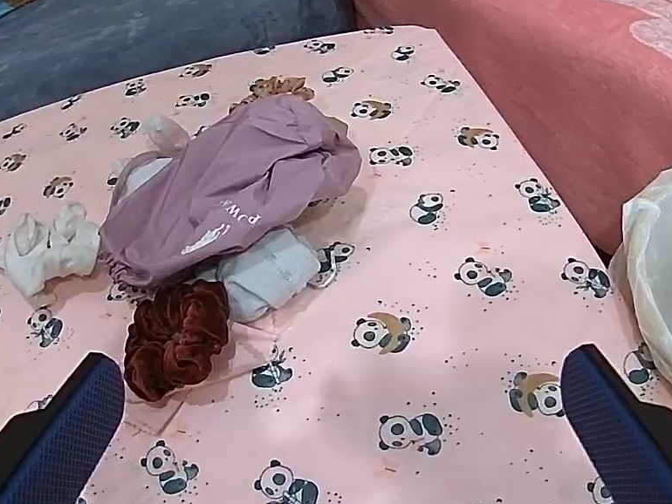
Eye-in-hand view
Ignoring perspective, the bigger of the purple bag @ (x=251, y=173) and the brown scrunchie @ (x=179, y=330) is the purple bag.
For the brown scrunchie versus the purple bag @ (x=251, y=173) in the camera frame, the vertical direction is down.
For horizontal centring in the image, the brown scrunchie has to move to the right.
